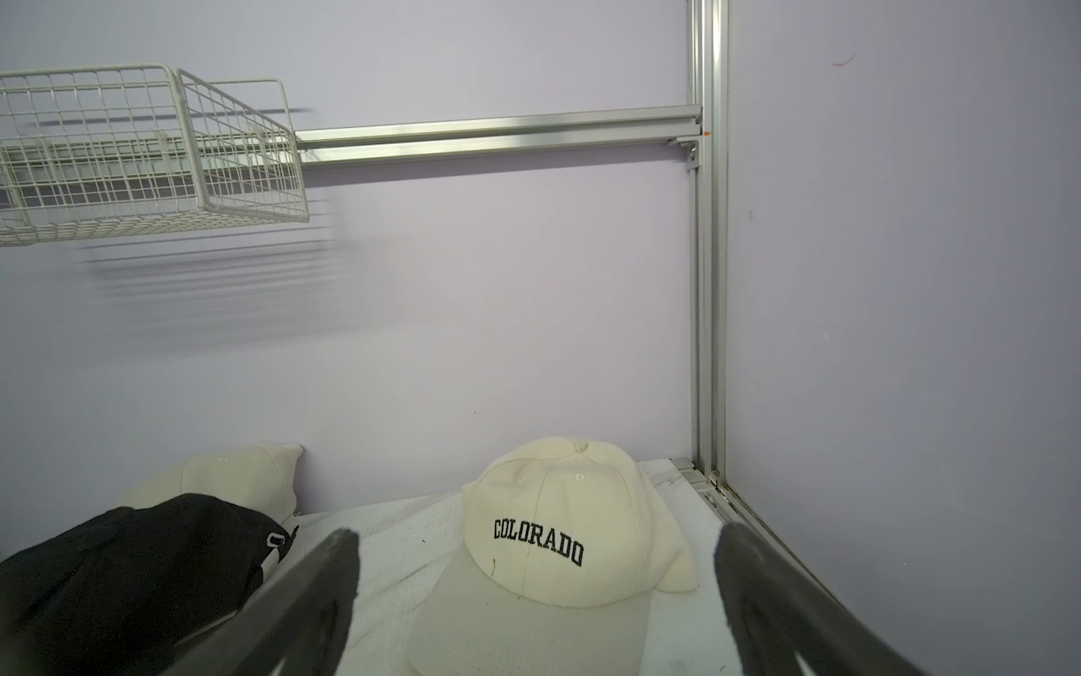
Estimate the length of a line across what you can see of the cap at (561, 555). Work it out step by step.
True size ≈ 21.9 cm
Endpoints: (453, 556), (691, 554)
Size in the image = √((691 - 453)² + (556 - 554)²) = 238 px
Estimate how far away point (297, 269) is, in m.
0.428
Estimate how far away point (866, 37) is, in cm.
26.1
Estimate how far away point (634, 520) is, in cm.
31.6
